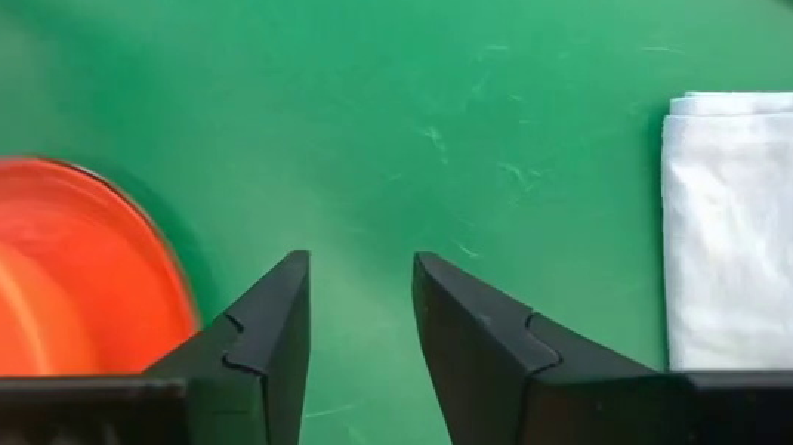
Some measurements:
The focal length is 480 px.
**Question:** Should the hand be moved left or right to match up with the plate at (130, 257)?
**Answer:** Left

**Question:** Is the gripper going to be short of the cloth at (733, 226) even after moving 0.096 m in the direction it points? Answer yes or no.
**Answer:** Yes

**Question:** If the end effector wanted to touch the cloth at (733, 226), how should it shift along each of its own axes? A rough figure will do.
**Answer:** 0.20 m right, 0.05 m down and 0.13 m forward

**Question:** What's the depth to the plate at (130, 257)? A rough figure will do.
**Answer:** Roughly 0.29 m

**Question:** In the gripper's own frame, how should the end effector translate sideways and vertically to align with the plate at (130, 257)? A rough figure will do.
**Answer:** 0.13 m left and 0.09 m down

